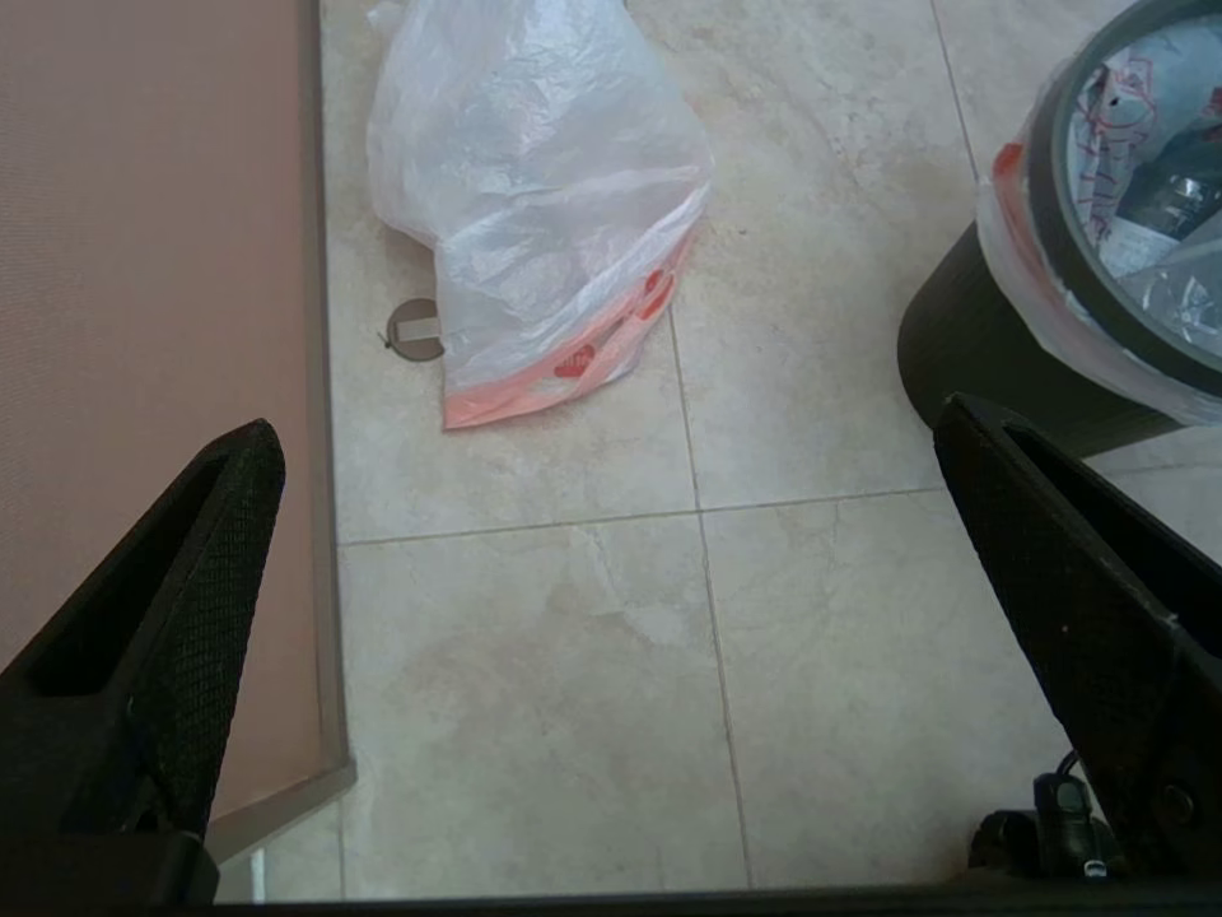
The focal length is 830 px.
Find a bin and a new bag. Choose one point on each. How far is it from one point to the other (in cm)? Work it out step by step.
Bin: pixel (969, 357), depth ≈ 59.7 cm
New bag: pixel (530, 191), depth ≈ 62.8 cm
Offset across the image ≈ 34.4 cm
Depth offset = 62.8 - 59.7 = 3.1 cm
Distance = √(offset across the image² + depth offset²) = √(34.4² + 3.1²) = 34.5 cm
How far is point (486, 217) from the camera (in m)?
0.623
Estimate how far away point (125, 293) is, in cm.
45.3
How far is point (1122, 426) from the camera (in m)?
0.554
